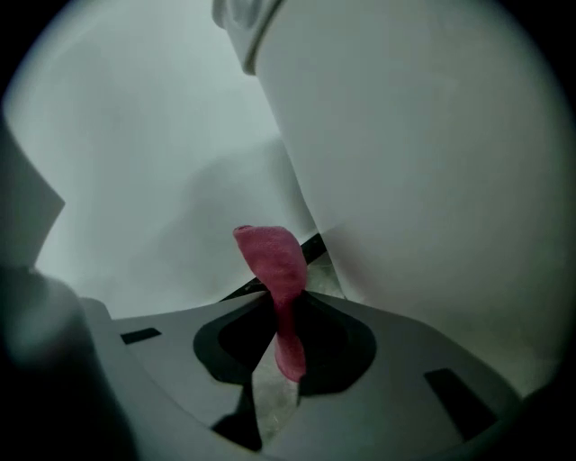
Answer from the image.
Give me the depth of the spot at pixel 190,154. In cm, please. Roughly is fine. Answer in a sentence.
The spot at pixel 190,154 appears at a camera distance of 16 centimeters.
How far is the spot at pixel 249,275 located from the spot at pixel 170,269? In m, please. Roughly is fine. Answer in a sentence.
The spot at pixel 249,275 and the spot at pixel 170,269 are 0.19 meters apart.
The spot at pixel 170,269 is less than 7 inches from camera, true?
No
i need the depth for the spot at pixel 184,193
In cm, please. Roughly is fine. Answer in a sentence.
The spot at pixel 184,193 sits 18 centimeters from the camera.
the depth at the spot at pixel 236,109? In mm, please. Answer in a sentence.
The z-distance from the camera to the spot at pixel 236,109 is 163 millimeters.
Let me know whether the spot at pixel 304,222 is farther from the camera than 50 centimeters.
No
